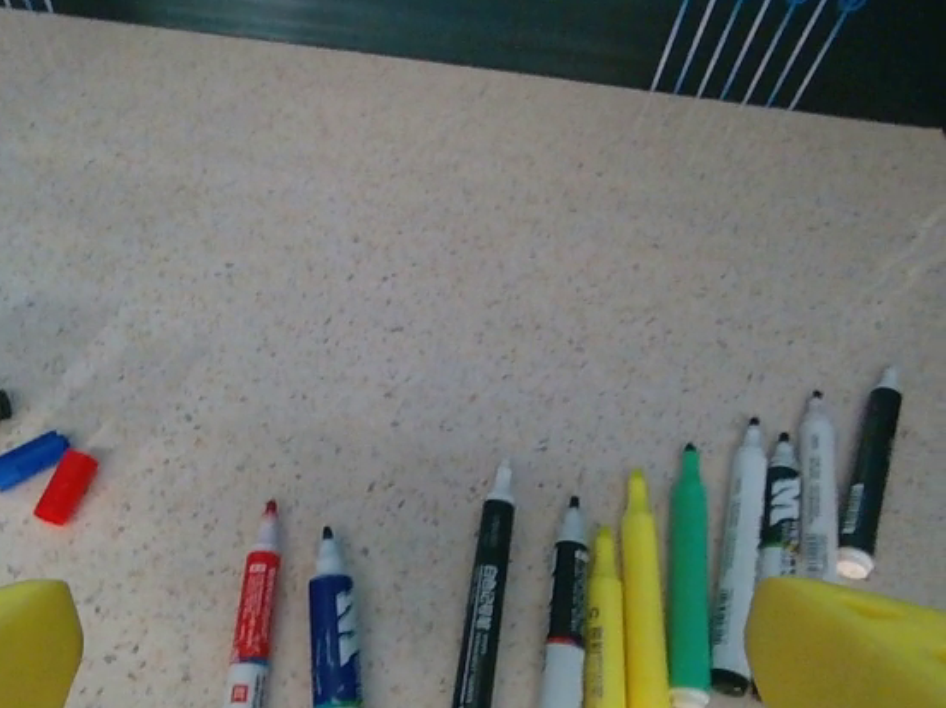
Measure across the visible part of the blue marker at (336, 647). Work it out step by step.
Actual span ≈ 1.8 cm
Edge pixels: (312, 649), (358, 647)
Span in the image = √((358 − 312)² + (649 − 647)²) = 46 px
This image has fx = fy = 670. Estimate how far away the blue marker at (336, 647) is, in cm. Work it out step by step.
Depth = focal length × actual span ÷ span in the image = 670 × 1.8 ÷ 46 = 26.2 cm
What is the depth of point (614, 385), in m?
0.358
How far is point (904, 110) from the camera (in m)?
0.515
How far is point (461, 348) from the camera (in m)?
0.367
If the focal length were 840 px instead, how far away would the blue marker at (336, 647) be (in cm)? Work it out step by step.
Depth = focal length × actual span ÷ span in the image = 840 × 1.8 ÷ 46 = 32.9 cm
